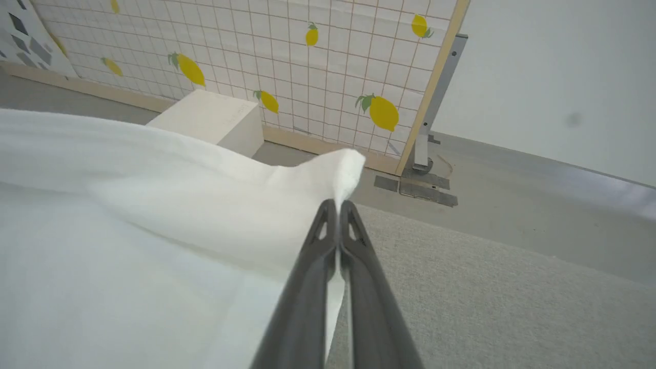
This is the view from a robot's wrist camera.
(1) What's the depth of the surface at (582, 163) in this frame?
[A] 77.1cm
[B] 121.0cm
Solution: A
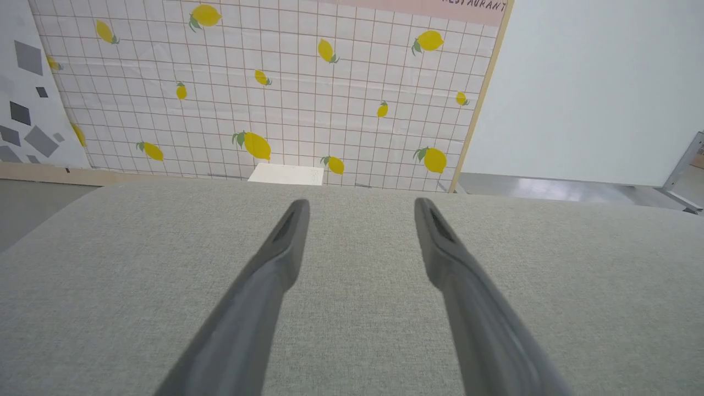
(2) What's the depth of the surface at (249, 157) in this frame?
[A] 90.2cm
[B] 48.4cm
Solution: A
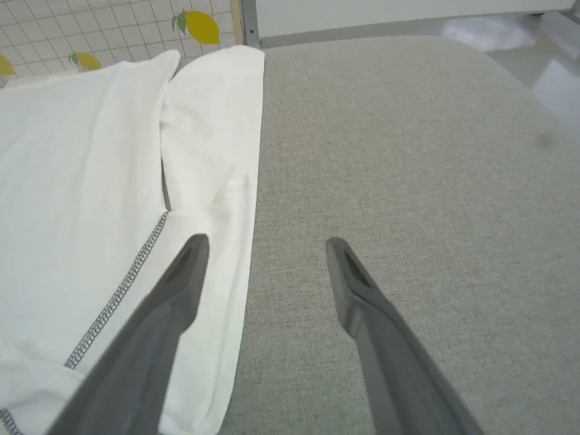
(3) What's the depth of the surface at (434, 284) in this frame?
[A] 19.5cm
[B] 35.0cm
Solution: A
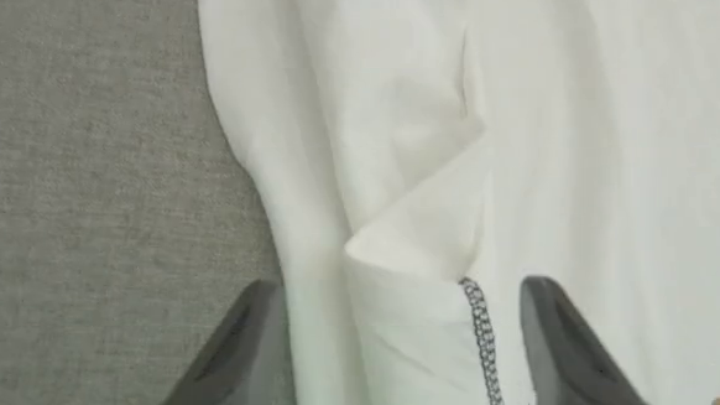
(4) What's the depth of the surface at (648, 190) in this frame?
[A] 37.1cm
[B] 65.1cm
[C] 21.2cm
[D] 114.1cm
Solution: C
